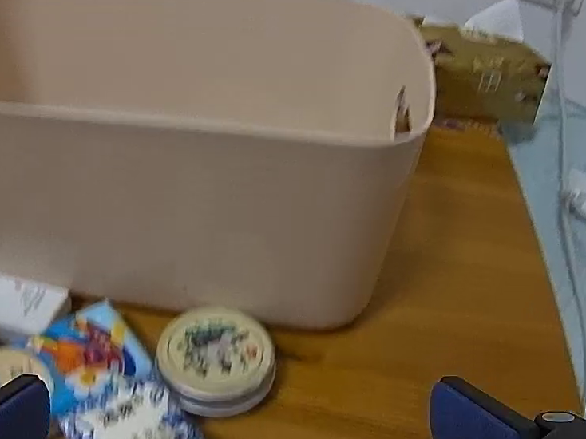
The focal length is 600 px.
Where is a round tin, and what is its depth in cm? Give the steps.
Position in the image: (215, 353)
Endpoints: (161, 375), (274, 347)
Size in pixels = sqrt((274 - 161)**2 + (375 - 347)**2) = 116 px
True size ~ 5.2 cm
Depth = focal length * true size / size in pixels = 600 * 5.2 / 116 = 26.9 cm
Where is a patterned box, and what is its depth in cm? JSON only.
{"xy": [484, 73], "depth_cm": 47.2}
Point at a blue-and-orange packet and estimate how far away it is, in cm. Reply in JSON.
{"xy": [93, 349], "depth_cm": 25.6}
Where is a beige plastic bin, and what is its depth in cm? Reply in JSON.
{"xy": [141, 177], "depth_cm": 23.3}
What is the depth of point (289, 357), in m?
0.288
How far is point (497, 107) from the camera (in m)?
0.496
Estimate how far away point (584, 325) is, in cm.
40.2
